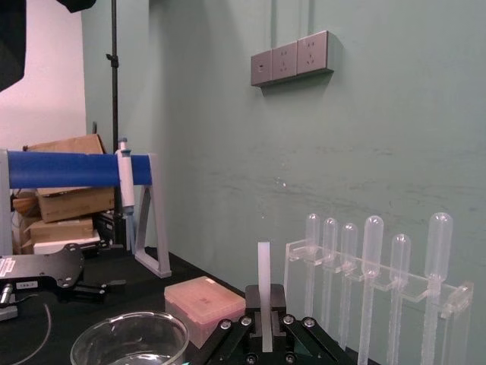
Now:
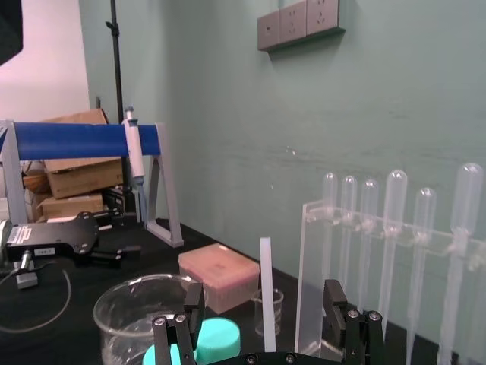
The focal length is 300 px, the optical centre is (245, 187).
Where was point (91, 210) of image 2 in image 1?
[79, 238]
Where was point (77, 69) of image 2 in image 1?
[76, 95]
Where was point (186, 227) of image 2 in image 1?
[175, 257]
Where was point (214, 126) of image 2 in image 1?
[207, 156]
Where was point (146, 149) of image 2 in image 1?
[137, 179]
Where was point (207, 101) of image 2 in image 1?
[201, 131]
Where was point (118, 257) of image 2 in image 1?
[101, 291]
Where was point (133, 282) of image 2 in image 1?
[114, 320]
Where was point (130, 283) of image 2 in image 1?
[111, 320]
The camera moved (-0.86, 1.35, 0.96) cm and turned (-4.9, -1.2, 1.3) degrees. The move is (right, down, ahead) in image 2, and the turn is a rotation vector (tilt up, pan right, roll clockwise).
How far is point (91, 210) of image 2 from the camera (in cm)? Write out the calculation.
Match in image 1: (79, 238)
Lens distortion: small
Without the rotation = (79, 238) rotated by (4.9, 1.2, -1.3) degrees = (90, 215)
Parallax in y = 215 − 210 = 5 px, too small to triangulate
Estimated depth ≈ 165.1 cm
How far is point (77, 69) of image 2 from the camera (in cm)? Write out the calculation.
Match in image 1: (76, 95)
Lens distortion: small
Without the rotation = (76, 95) rotated by (4.9, 1.2, -1.3) degrees = (77, 71)
Parallax in y = 71 − 69 = 2 px, too small to triangulate
Estimated depth ≈ 228.7 cm
